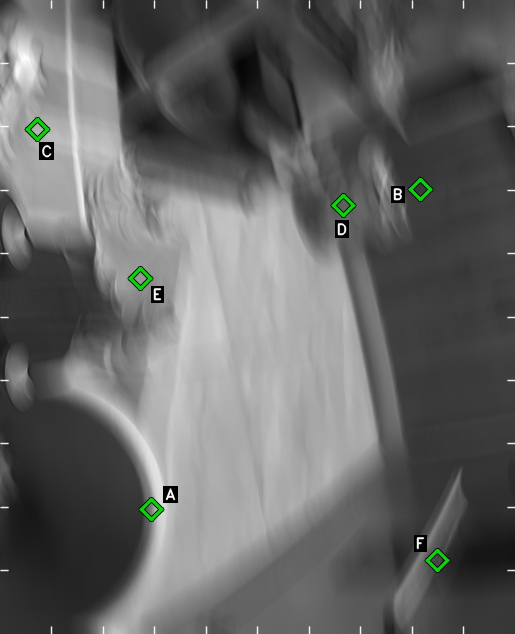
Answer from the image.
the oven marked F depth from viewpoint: 0.662 m
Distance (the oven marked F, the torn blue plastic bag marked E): 0.780 m
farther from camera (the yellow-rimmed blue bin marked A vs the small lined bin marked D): The small lined bin
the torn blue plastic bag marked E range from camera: 0.133 m
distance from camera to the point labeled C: 0.409 m
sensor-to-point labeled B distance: 1.433 m
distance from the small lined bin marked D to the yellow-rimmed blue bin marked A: 1.101 m
